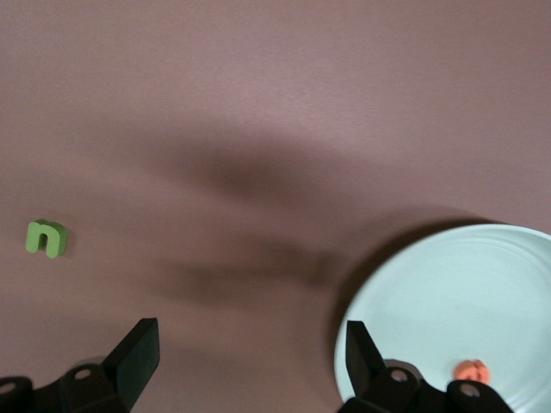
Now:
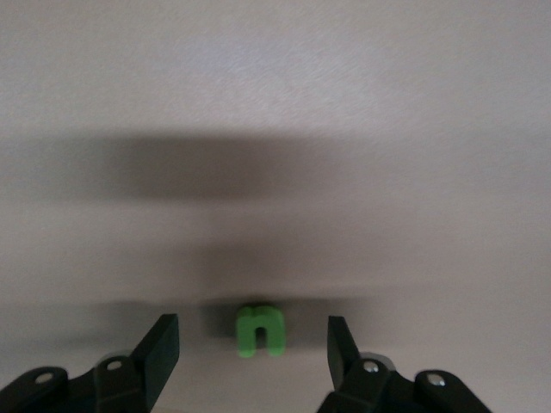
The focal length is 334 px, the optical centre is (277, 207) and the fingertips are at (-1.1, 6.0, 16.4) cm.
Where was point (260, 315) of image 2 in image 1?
[45, 225]
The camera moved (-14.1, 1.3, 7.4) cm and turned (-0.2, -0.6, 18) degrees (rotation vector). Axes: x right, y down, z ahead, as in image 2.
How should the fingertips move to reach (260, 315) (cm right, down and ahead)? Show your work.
Match in image 1: (45, 225)
Lens distortion: small
Corrected for the turn = (45, 225) rotated by (0.2, 0.6, -18) degrees = (67, 293)
Shift in x = 67 - 260 = -193 px
Pixels from centre = 67 - 277 = -210 px
Depth = (focal length * move right - pixels from centre * move ahead) / shift = (334 * (-14.1) - (-210) * 7.4) / (-193) = (-4709.4 - (-1554)) / (-193) = -3155.4 / (-193) = 16.3 cm
Right of the camera = (x - centre x) * depth / focal length = (260 - 277) * 16.3 / 334 = -0.8 cm
Down from the camera = (y - centre y) * depth / focal length = (315 - 207) * 16.3 / 334 = 5.3 cm
Offset = (right, down, depth) - fingertips = (-0.8, 5.3, 16.3) - (-1.1, 6.0, 16.4) = (0.3, -0.7, -0.1) cm
Would closing now pinch that exact spot? yes
